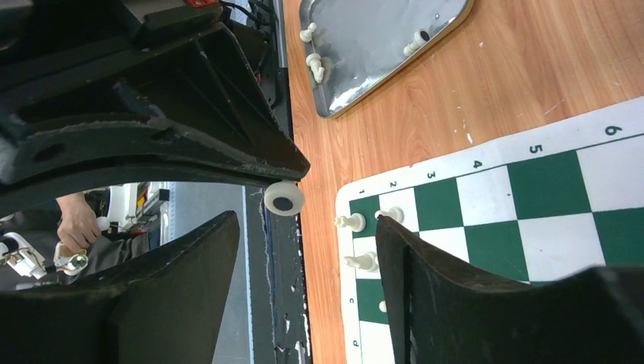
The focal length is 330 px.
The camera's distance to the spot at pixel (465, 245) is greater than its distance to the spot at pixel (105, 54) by 13cm.
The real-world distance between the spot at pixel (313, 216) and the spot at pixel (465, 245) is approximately 18cm.
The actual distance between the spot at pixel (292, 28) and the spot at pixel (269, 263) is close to 32cm.
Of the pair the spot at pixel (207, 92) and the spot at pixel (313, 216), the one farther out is the spot at pixel (313, 216).
